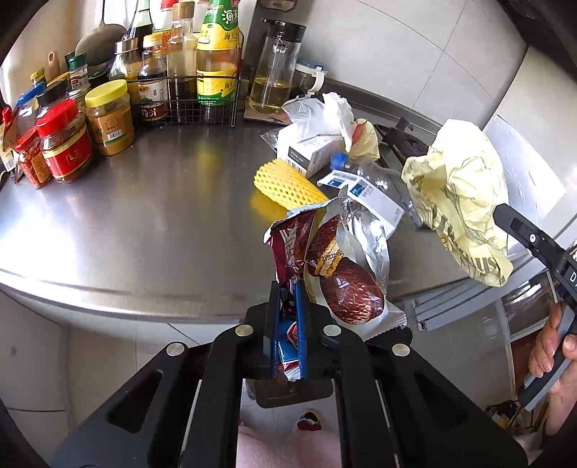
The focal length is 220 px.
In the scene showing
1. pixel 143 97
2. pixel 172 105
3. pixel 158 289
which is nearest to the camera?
pixel 158 289

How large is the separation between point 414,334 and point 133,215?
4.610ft

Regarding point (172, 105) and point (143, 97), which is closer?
point (143, 97)

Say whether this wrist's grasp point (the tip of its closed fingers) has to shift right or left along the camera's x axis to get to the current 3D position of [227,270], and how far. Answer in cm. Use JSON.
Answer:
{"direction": "left", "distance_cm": 5.9}

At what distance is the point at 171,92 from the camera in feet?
0.896

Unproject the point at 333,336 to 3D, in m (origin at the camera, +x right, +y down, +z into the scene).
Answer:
(0.016, 0.039, 0.074)

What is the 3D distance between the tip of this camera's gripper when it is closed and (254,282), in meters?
0.084

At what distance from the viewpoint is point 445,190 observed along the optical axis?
0.124 meters

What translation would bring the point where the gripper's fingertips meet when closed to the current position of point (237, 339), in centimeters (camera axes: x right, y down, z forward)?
(-1.9, 0.5, -5.8)

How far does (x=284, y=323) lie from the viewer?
113 mm

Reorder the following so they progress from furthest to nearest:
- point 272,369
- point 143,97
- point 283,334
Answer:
point 143,97
point 283,334
point 272,369

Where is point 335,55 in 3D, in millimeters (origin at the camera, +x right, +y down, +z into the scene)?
(133, -497, 470)

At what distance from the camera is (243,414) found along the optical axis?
26.86 inches

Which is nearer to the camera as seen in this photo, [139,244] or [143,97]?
[139,244]

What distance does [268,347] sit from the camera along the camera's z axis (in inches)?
2.88

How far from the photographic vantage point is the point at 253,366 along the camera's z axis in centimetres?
6.5

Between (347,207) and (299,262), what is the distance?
1.97 inches

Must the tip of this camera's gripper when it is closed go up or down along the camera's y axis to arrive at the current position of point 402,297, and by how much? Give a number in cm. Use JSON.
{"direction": "down", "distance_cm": 4.8}

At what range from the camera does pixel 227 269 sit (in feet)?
0.681

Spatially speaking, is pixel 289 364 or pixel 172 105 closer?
pixel 289 364

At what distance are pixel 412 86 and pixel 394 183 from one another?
512 mm

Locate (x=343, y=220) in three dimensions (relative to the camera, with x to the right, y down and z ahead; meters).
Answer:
(0.035, -0.007, 0.141)

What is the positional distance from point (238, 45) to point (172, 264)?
0.320 meters

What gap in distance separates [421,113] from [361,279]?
33.01 inches

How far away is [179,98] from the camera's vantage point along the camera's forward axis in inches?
11.30

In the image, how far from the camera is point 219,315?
7.12 inches

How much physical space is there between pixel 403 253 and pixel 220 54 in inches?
15.36
